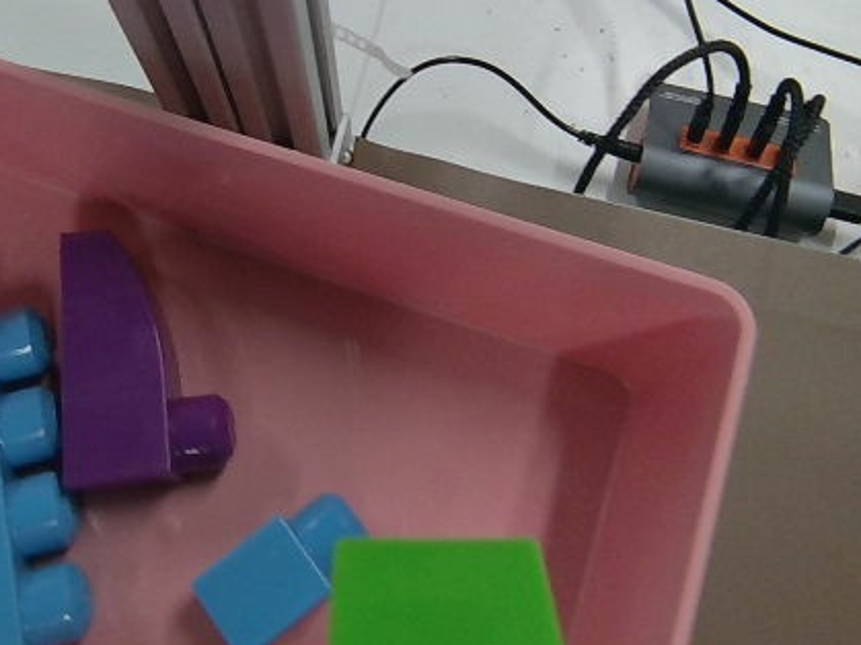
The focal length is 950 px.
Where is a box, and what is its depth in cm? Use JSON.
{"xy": [457, 368], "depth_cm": 37.2}
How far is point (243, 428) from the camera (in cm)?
36.9
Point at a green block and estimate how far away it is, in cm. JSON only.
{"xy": [446, 641], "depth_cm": 10.8}
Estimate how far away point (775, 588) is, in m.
0.34
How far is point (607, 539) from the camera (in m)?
0.34
